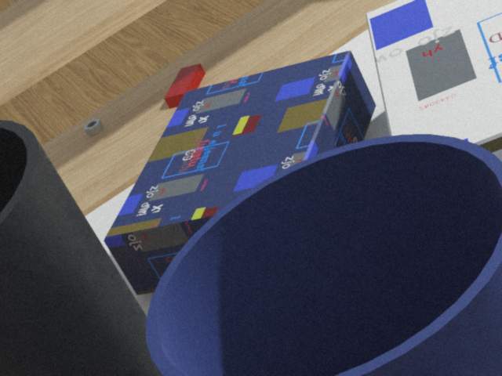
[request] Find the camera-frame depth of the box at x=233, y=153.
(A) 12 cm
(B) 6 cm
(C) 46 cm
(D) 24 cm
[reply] (C)
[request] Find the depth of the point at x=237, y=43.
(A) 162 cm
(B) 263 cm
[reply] (A)
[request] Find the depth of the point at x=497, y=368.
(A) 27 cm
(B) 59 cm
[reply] (A)
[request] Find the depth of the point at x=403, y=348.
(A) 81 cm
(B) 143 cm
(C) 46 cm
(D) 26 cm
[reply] (D)
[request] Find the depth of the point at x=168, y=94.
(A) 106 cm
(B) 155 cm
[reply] (B)
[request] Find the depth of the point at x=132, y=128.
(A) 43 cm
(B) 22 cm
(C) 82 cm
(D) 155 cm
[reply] (D)
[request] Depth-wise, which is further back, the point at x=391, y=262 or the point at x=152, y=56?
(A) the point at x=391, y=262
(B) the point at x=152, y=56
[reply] (B)
